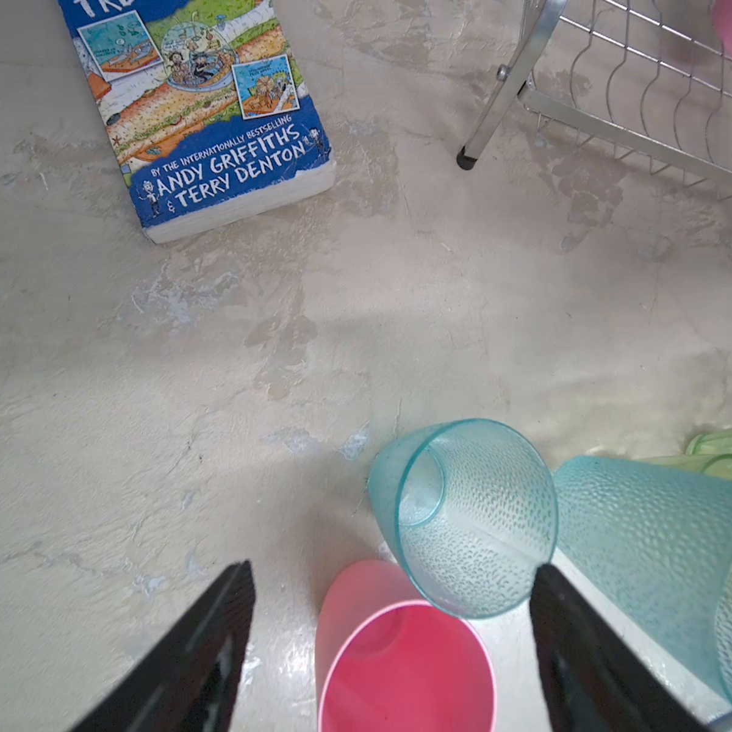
If the items were numbered upward starting from the bottom of the picture, which of the book or the pink cup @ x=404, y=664 gets the smaller number?
[A] the pink cup
[B] the book
A
Which way do you tap the book, left or right in this view, to close the gap between it and the pink cup?
[A] left
[B] right
B
Which way should I push the book to get it farther from the pink cup: left or right, from the camera's view?
[A] left
[B] right
A
